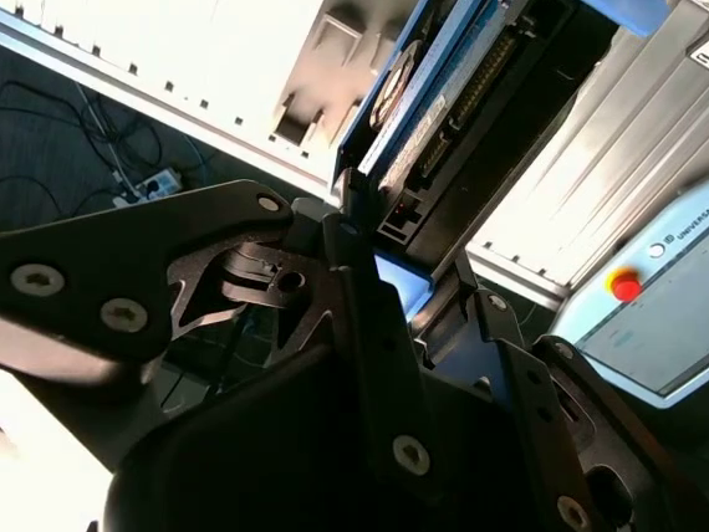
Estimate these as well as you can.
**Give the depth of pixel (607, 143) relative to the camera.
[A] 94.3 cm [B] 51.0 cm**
[B]

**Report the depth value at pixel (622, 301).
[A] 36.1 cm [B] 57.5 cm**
[B]

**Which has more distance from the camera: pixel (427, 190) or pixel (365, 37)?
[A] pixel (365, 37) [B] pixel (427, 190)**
[A]

